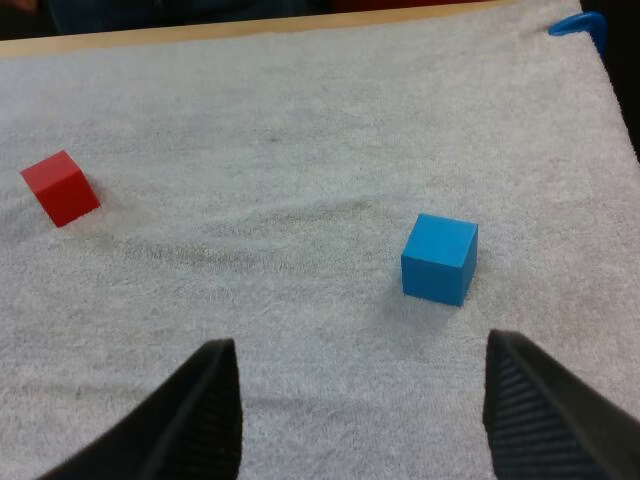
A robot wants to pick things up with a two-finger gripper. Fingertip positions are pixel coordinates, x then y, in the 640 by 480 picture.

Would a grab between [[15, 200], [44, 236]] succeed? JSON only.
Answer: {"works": false, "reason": "slips"}

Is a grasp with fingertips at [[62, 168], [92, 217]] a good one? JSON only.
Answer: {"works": true}

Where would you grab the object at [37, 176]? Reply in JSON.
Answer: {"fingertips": [[30, 215], [99, 180]]}

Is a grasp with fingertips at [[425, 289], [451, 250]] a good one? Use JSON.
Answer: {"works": false, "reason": "too_narrow"}

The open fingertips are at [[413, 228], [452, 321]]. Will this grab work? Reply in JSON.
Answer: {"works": true}

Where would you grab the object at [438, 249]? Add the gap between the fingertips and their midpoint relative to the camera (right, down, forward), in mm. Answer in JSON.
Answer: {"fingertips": [[395, 259], [486, 279]], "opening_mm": 62, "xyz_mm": [76, 14, 409]}

